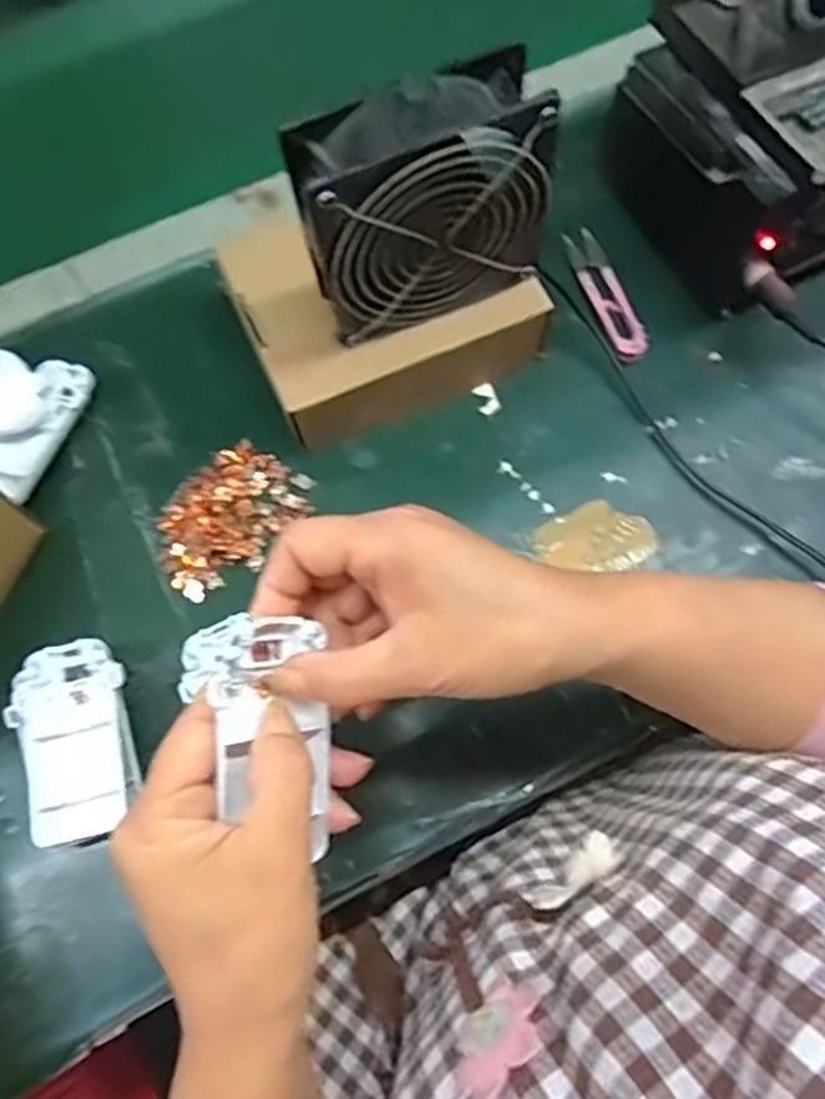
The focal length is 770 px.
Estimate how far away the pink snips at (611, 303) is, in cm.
49.6
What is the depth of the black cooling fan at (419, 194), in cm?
38.3
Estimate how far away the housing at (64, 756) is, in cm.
39.6
